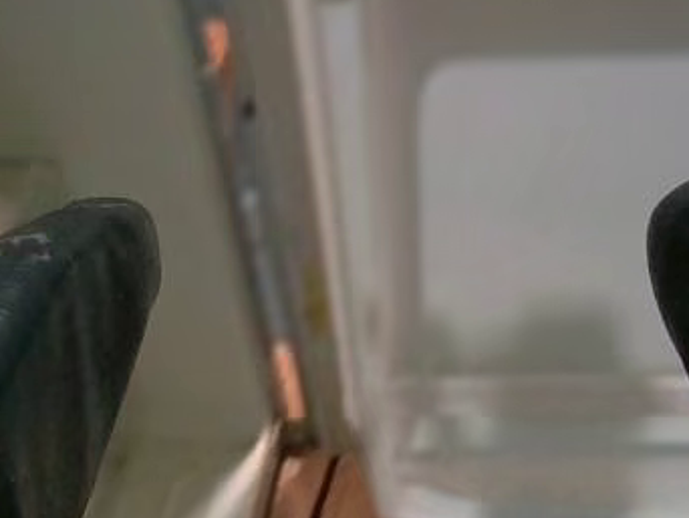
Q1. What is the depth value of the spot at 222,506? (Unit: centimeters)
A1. ~51.6 cm.

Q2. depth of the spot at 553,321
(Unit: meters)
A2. ~0.431 m.

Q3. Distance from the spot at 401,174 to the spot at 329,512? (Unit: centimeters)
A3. ~29.2 cm.

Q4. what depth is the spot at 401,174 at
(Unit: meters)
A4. ~0.368 m.

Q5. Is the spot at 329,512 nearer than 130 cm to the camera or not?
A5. Yes.

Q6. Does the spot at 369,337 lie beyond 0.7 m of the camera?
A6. No.

